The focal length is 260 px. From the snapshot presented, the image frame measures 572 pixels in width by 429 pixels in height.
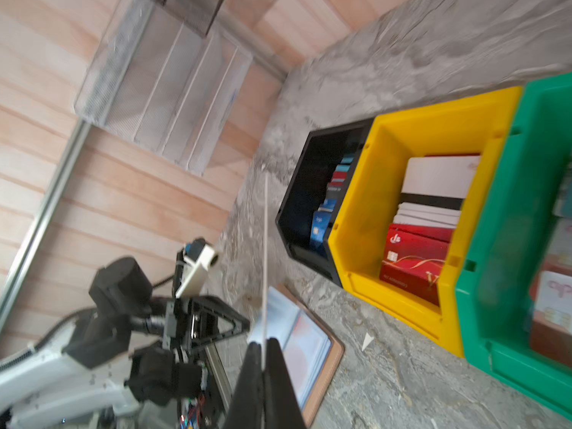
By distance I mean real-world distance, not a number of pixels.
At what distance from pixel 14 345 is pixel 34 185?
0.384m

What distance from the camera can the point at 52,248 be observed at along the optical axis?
23.10 inches

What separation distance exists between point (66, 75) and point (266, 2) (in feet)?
1.614

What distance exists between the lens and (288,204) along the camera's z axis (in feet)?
1.267

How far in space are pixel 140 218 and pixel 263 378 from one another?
0.727 meters

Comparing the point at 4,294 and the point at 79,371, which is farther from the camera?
the point at 4,294

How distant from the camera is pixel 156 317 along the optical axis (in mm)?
355

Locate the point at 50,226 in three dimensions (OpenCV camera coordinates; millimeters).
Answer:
(-581, 29, 576)

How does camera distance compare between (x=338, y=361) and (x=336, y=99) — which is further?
(x=336, y=99)

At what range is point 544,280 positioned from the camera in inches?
7.48

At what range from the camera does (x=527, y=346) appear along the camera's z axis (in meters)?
0.194

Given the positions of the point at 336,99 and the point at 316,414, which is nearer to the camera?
the point at 316,414

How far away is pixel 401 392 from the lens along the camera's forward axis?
0.838ft

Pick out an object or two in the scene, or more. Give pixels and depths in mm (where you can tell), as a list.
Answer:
- green bin [496, 220]: 173 mm
- yellow bin [358, 230]: 285 mm
- white card [266, 240]
- holder [331, 351]: 325 mm

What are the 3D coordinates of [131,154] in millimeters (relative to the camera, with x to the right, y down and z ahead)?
(-409, -147, 634)

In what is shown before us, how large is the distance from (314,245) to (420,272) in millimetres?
161

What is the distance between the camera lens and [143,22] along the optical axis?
1.769ft

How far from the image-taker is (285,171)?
1.951 ft
